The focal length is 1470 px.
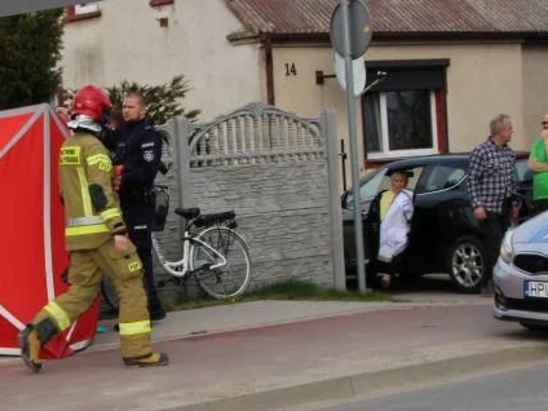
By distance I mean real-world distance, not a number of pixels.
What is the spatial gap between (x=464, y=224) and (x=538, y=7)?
16366 millimetres

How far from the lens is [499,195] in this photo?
15.1 m

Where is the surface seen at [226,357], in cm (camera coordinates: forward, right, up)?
(1132, -36, -117)

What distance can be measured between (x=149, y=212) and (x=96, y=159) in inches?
101

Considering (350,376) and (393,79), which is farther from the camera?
(393,79)

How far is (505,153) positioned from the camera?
49.5 feet

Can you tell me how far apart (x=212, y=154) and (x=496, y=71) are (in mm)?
16424

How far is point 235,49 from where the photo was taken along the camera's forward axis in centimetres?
2770

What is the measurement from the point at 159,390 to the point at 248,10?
1818 cm

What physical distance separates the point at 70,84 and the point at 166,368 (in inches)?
899

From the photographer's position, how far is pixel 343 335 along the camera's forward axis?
12314 millimetres

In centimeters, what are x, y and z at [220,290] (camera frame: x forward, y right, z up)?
(1497, -54, -86)

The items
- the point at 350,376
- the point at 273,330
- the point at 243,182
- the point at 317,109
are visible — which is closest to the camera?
the point at 350,376

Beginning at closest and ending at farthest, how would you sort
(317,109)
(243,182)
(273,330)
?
(273,330)
(243,182)
(317,109)

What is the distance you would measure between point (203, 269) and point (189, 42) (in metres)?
14.6

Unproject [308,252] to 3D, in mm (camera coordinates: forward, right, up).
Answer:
(15863, 365, -507)

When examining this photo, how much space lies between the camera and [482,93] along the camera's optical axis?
30.2 metres

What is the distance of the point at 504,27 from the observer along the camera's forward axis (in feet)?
99.9

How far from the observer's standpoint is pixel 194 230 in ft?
47.8

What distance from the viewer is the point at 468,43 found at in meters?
30.2

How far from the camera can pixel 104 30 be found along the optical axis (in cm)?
3173

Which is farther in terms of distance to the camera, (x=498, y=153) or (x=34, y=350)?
(x=498, y=153)

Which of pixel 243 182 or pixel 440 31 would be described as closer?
pixel 243 182
